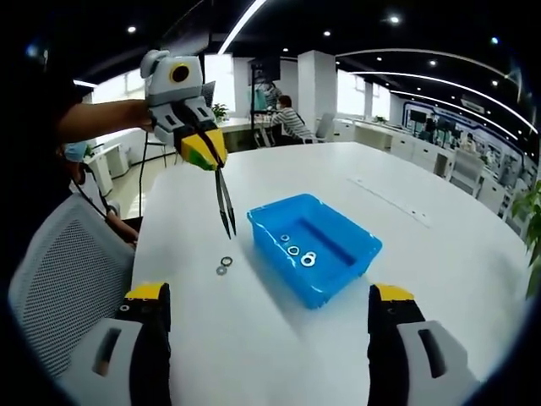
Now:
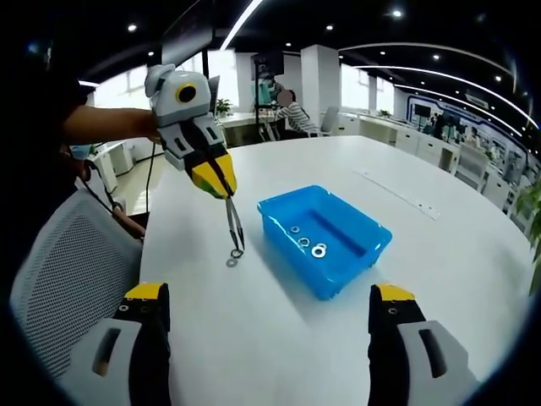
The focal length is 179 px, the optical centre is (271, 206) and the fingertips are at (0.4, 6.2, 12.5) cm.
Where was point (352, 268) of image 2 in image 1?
[341, 277]
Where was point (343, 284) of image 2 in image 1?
[332, 293]
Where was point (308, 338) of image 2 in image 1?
[296, 346]
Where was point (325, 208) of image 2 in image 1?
[316, 217]
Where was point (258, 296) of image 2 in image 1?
[247, 304]
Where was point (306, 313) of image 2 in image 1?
[295, 321]
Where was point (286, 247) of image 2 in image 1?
[276, 255]
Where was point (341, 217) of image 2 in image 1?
[332, 227]
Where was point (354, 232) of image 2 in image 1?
[345, 241]
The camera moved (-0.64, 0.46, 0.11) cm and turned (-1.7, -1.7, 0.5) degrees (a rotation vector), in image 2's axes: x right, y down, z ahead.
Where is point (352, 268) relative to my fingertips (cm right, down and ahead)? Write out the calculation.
In image 1: (341, 277)
Lens distortion: too large to triangulate
Depth: about 16.2 cm
Right of the camera: about 8.2 cm
Down from the camera: about 6.3 cm
Offset = (right, down, depth) - fingertips = (8.2, 6.3, 16.2) - (0.4, 6.2, 12.5) = (7.8, 0.1, 3.7) cm
Between the fingers? no
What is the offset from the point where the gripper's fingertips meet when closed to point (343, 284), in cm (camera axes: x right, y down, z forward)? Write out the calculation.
In image 1: (332, 293)
Lens distortion: too large to triangulate
Depth: about 16.5 cm
Right of the camera: about 7.6 cm
Down from the camera: about 8.2 cm
Offset = (right, down, depth) - fingertips = (7.6, 8.2, 16.5) - (0.4, 6.2, 12.5) = (7.2, 2.0, 4.0) cm
Between the fingers? no
